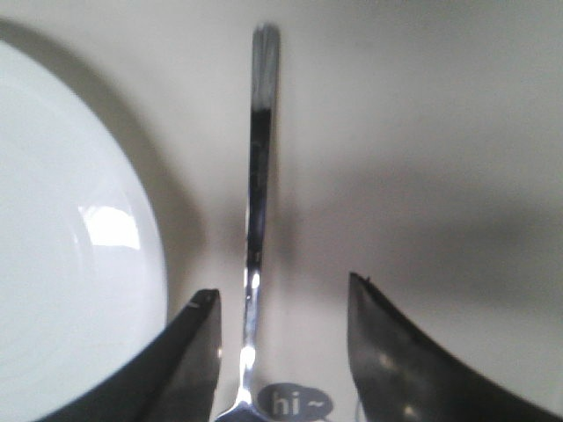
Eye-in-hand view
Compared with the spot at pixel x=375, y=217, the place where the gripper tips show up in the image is lower.
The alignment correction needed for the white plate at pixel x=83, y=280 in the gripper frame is 8.2 cm left and 2.0 cm down.
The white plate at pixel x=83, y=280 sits 10.0 cm from the gripper's fingertips.
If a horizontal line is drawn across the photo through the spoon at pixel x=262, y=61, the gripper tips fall below it.
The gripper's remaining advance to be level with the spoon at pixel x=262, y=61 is 6.9 cm.
